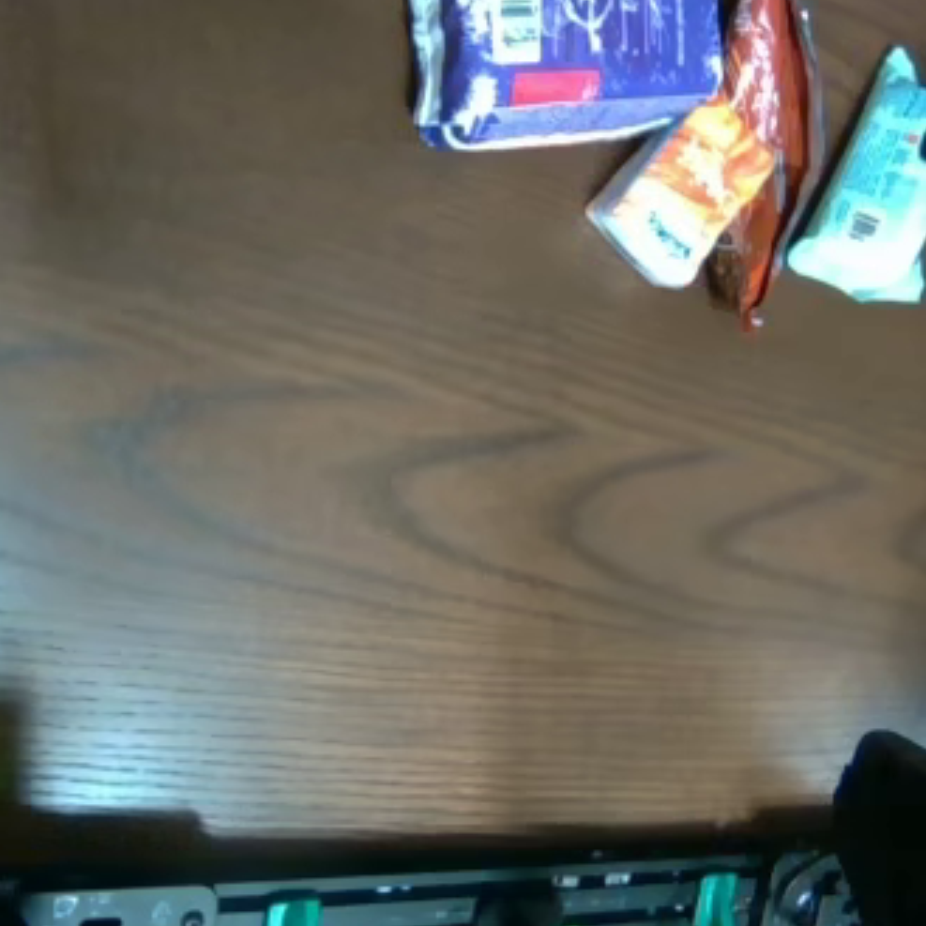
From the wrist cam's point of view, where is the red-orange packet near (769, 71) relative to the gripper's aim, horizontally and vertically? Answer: right 16.9 centimeters and up 4.8 centimeters
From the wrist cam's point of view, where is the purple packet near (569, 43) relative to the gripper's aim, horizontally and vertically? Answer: right 6.6 centimeters and up 6.1 centimeters
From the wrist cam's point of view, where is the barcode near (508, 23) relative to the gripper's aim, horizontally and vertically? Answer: right 4.1 centimeters and up 6.8 centimeters
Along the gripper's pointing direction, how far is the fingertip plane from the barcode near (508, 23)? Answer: about 30.3 centimeters
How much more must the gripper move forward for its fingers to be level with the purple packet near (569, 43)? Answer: about 31.2 centimeters
